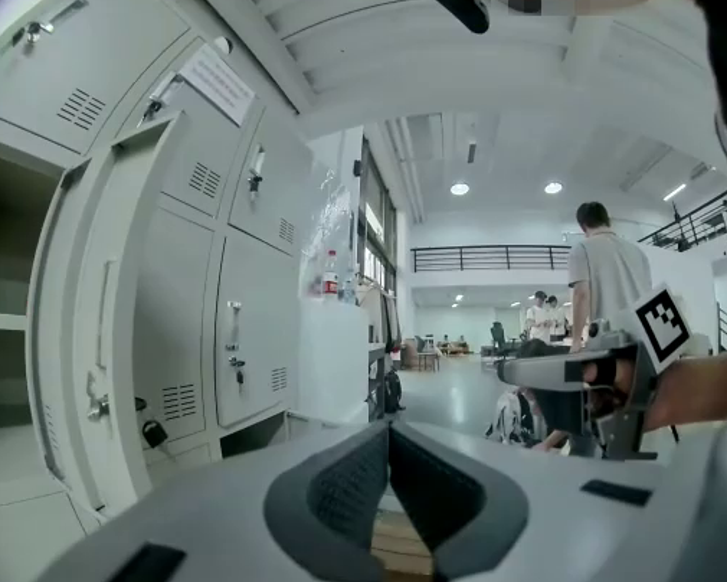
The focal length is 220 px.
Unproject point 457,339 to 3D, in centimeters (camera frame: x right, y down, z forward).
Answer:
(243.9, 124.1, 524.6)

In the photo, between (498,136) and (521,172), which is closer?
(498,136)

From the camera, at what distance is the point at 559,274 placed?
179.75 inches

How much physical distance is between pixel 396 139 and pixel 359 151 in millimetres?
2124

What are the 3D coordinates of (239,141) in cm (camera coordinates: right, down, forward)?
(-32.5, -39.2, 48.2)

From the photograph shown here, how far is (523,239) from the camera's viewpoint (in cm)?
510.7

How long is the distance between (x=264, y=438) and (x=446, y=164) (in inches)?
229.88

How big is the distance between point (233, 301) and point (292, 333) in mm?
241

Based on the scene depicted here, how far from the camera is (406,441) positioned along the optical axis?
0.263ft

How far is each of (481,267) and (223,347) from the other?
19.708ft

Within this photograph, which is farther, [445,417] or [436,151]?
[436,151]

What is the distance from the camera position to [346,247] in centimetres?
114.7

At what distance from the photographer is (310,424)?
55.4 cm

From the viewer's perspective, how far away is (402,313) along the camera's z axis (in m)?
5.112

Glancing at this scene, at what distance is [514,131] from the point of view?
3324 millimetres

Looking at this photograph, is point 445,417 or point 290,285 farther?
point 445,417

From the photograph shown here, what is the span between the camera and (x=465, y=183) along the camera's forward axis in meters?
5.055

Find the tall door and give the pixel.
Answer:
[104,332]
